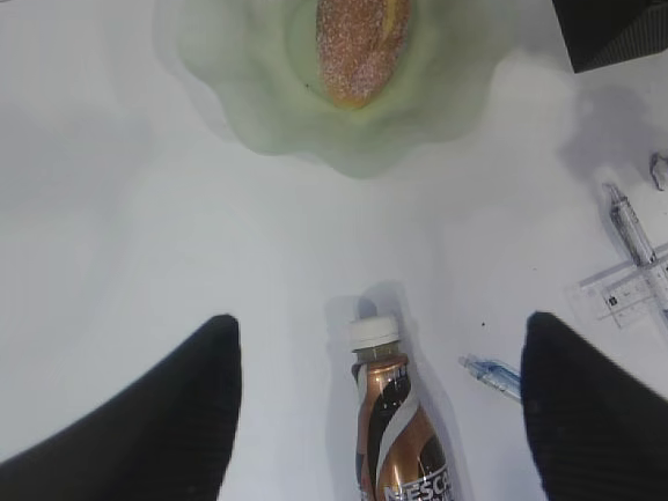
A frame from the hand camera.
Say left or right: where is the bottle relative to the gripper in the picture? right
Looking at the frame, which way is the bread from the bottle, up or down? up
